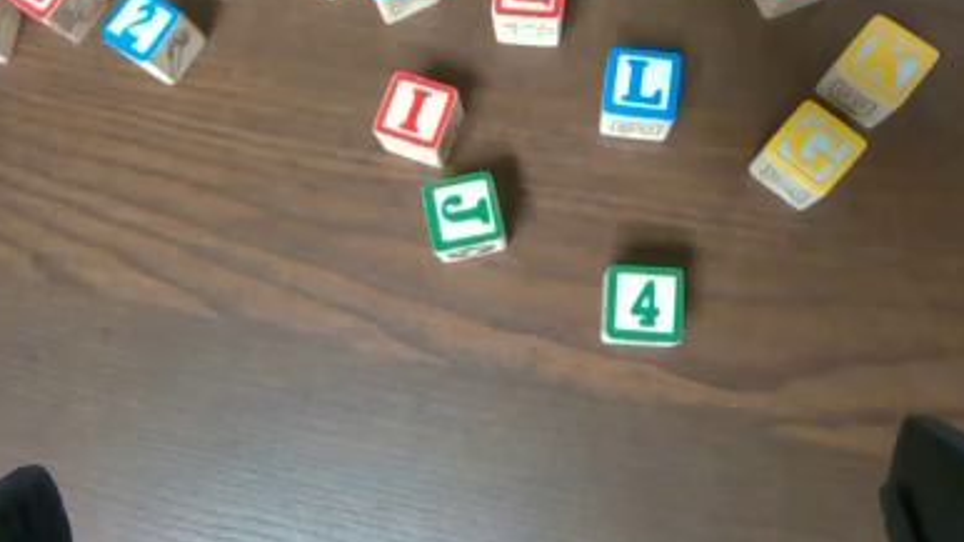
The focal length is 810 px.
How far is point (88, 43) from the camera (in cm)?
41.0
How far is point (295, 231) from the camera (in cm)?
37.7
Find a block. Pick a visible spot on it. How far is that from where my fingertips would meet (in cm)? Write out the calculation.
Where the fingertips would meet: pixel (447, 511), depth: about 9.5 cm
Block: pixel (810, 156), depth: about 32.6 cm
Ahead = object depth - fingertip depth = 32.6 - 9.5 = 23.1 cm
Right of the fingertips: about 14.6 cm
Down from the fingertips: about -5.8 cm
Total distance = sqrt(ahead^2 + right^2 + down^2) = sqrt(23.1^2 + 14.6^2 + (-5.8)^2) = 27.9 cm
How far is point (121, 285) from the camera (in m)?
0.382
